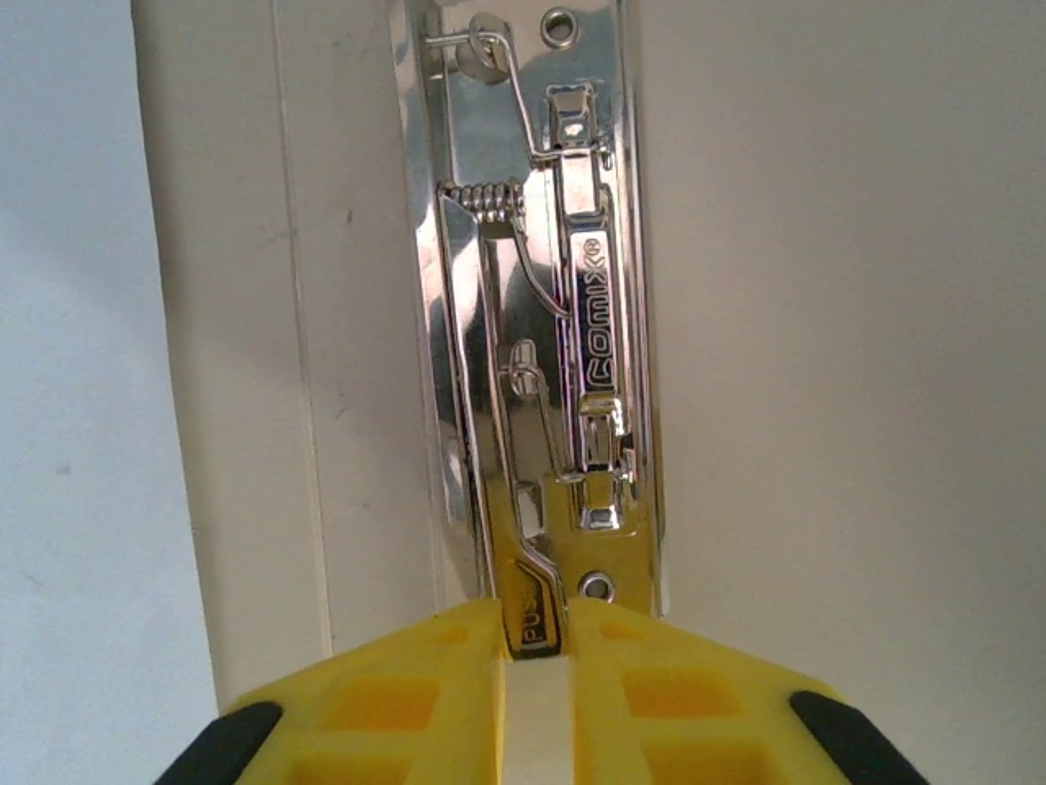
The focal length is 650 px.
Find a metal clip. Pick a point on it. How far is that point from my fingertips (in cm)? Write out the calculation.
Where the fingertips would meet: at (534, 630), depth ≈ 9.4 cm
Metal clip: at (517, 105), depth ≈ 10.0 cm
Ahead = object depth − fingertip depth = 10.0 − 9.4 = 0.6 cm
Right of the fingertips ≈ -0.3 cm
Down from the fingertips ≈ -7.9 cm
Distance = √(ahead² + right² + down²) = √(0.6² + (-0.3)² + (-7.9)²) = 7.9 cm
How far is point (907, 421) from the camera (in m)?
0.102
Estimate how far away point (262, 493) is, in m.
0.106
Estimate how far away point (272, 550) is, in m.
0.107
